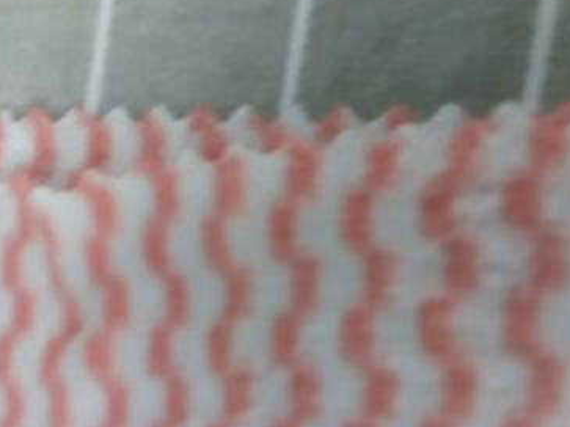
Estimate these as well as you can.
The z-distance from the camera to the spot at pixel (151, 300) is 20.2 centimeters.
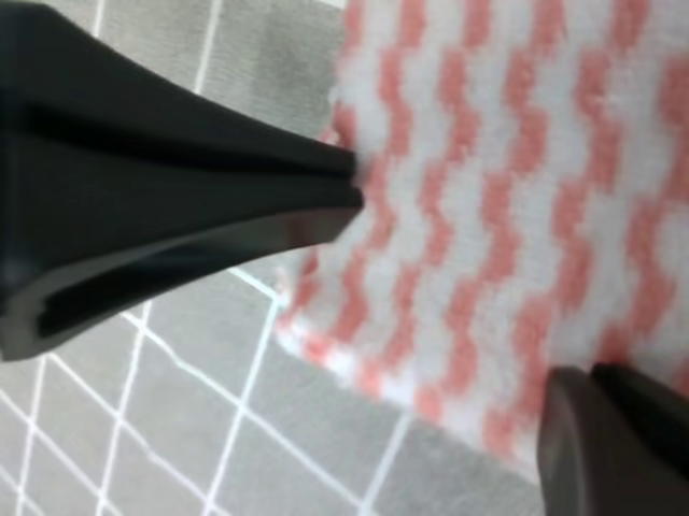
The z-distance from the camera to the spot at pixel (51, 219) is 8.7 centimeters.
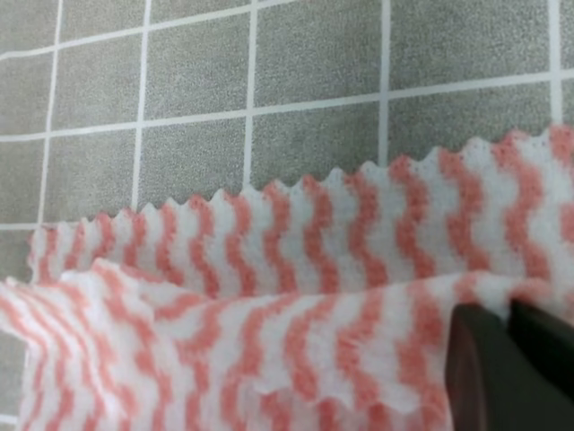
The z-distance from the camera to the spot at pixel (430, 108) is 16.5 centimeters.
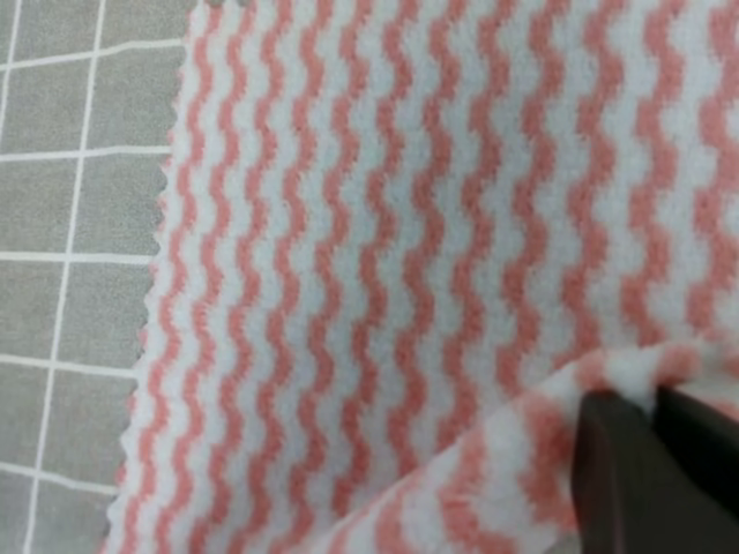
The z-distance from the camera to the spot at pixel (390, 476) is 19.1 centimeters.
